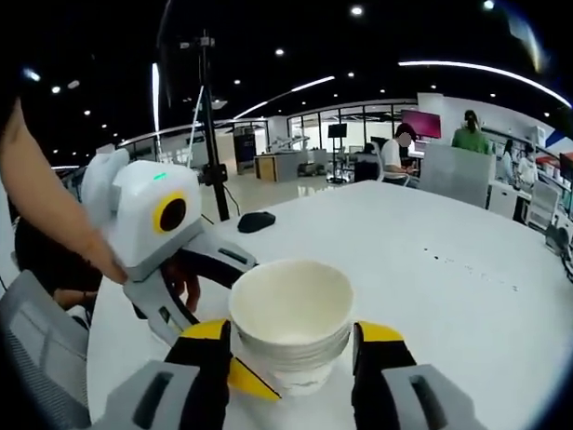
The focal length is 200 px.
Can you tell if the dark computer mouse at (256, 221) is more than 70 centimetres away from the camera? True or false?
Answer: false
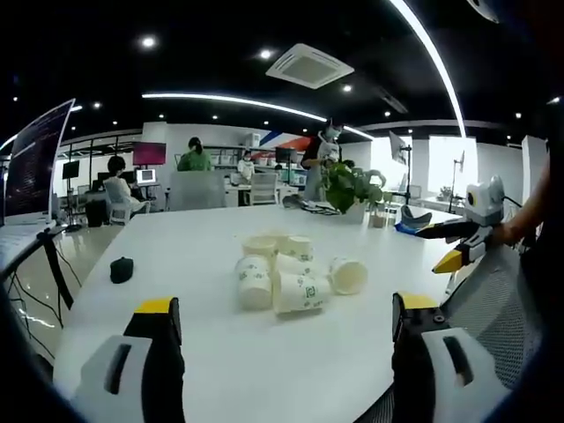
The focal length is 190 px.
Can you tell if the paper cups at (286, 278) is more than 20 centimetres away from the camera? True or false?
Answer: true
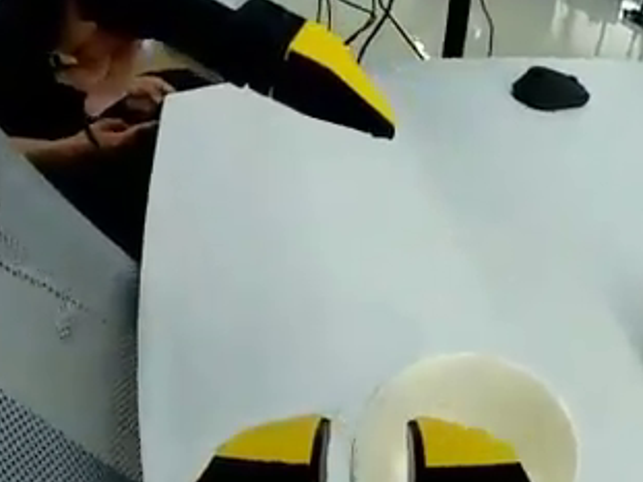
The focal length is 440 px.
Can you tell if the black mouse at (548, 87) is more than 60 centimetres away from the camera? True or false?
Answer: false
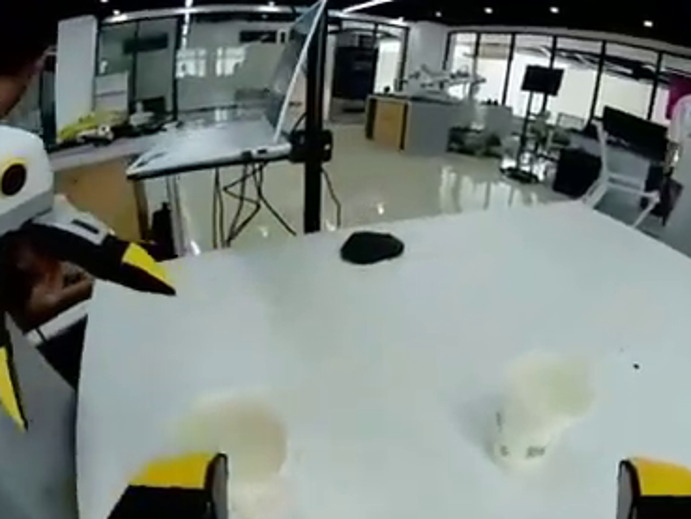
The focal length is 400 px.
Can you tell if pixel (603, 192) is more than 97 centimetres away from the camera? True or false?
Answer: true
